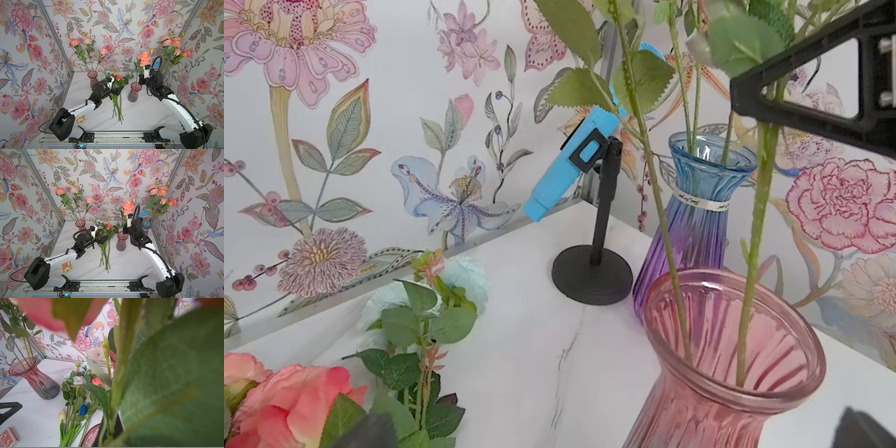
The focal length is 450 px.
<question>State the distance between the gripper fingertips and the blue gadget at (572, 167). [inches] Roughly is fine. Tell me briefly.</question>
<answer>Close to 17 inches.</answer>
